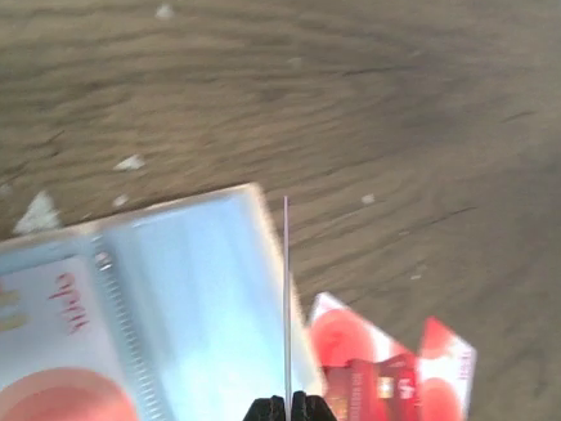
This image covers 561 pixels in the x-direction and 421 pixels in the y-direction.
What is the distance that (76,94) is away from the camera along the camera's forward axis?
19.6cm

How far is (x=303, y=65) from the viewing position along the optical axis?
11.08 inches

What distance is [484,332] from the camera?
340 millimetres

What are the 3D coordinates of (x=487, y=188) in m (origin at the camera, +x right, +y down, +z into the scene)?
(0.157, -0.016, 0.383)

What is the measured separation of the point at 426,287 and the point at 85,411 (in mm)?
215

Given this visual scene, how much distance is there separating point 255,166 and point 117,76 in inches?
2.87

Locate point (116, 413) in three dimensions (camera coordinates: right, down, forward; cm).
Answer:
(-5.6, 6.9, 16.6)

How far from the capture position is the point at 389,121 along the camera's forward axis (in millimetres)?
321

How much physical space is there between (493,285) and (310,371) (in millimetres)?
192

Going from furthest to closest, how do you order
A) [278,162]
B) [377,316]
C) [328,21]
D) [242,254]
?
[328,21], [377,316], [278,162], [242,254]

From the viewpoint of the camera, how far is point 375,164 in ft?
0.994

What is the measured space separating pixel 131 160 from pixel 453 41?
29.6cm

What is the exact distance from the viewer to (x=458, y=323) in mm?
323

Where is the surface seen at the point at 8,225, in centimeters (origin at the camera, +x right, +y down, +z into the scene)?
(-9.2, 0.5, 17.0)

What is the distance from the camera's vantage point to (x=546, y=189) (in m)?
0.452

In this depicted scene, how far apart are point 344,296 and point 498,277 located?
0.539ft

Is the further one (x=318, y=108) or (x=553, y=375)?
(x=553, y=375)

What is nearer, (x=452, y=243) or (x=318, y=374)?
(x=318, y=374)

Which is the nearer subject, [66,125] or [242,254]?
[66,125]

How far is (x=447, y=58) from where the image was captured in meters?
0.385

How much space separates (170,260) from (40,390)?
2.51 inches

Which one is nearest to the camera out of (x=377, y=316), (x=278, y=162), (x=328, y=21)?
(x=278, y=162)

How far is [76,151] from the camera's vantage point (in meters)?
0.191
